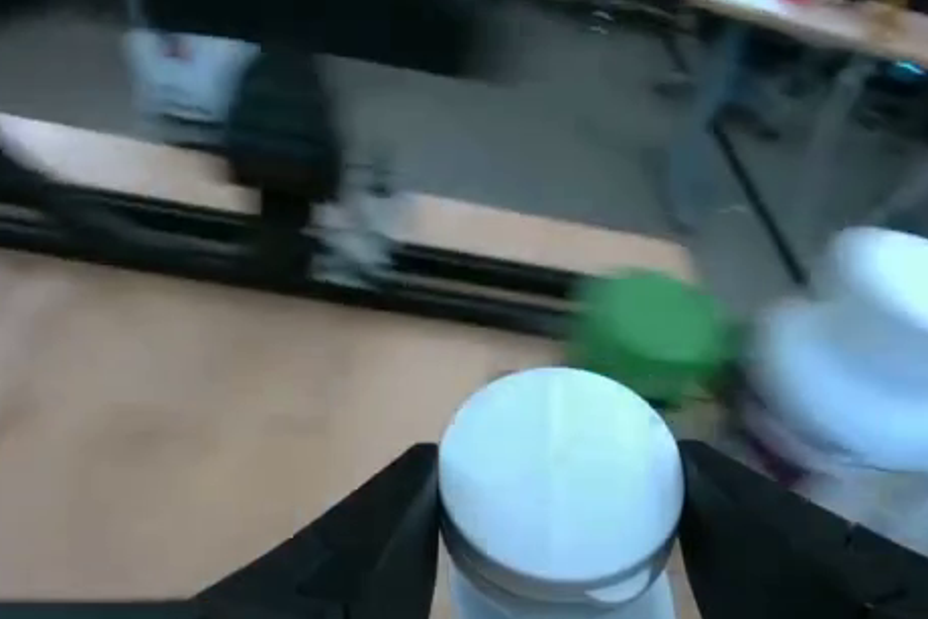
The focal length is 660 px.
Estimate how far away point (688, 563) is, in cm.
9.5
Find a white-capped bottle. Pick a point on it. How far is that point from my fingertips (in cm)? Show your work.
Where the fingertips would meet: pixel (553, 467), depth ≈ 10.9 cm
White-capped bottle: pixel (563, 518), depth ≈ 9.1 cm
Forward = object depth - fingertip depth = 9.1 - 10.9 = -1.8 cm
Right of the fingertips ≈ 0.0 cm
Down from the fingertips ≈ 0.4 cm
Total distance = √(forward² + right² + down²) = √((-1.8)² + 0.0² + 0.4²) = 1.8 cm
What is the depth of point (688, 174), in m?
2.743
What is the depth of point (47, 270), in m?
0.479
